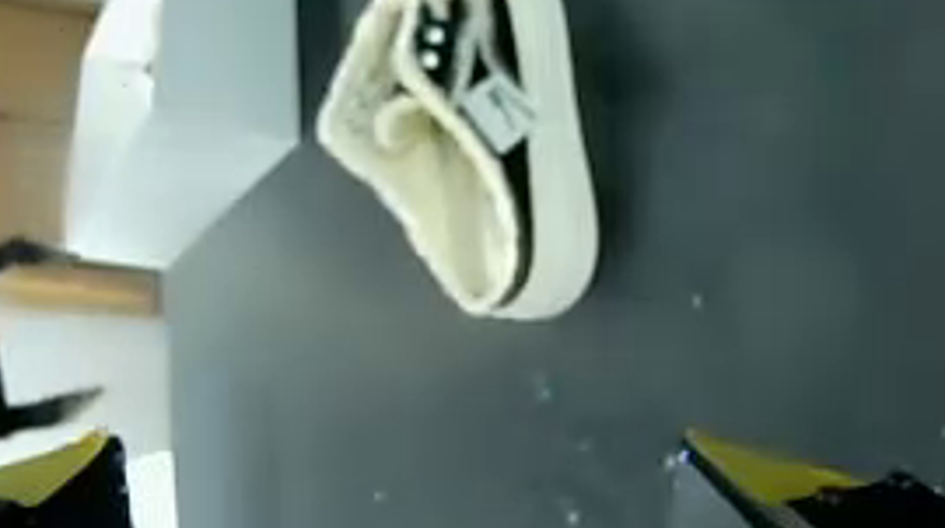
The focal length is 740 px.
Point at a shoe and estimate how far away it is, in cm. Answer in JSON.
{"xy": [453, 120], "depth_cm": 34.2}
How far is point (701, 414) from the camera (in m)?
0.293
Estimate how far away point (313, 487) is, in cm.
55.2
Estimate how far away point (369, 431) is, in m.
0.498
